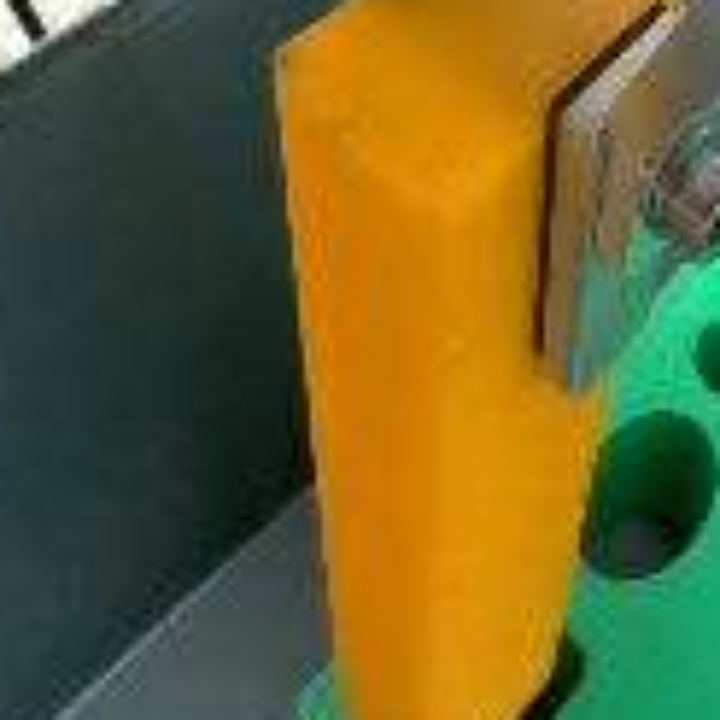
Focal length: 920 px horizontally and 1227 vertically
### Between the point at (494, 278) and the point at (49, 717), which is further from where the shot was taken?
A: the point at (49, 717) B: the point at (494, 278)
A

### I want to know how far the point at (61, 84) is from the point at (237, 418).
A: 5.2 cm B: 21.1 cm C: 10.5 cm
C

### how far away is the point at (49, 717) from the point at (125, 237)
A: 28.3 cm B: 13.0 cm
B

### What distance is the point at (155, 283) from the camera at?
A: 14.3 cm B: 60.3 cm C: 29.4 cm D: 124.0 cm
C

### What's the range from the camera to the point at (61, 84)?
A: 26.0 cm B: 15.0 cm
A

